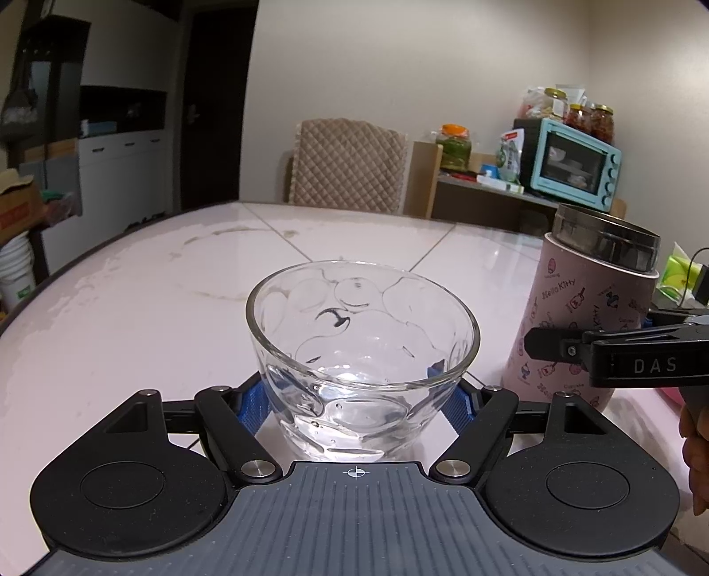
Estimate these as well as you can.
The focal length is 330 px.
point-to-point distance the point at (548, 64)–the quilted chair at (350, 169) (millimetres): 1077
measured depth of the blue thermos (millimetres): Blue thermos not found
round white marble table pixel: (155, 310)
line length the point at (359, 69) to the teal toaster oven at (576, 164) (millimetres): 937
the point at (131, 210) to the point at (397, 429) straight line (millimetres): 2554
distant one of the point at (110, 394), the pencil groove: No pencil groove in this image
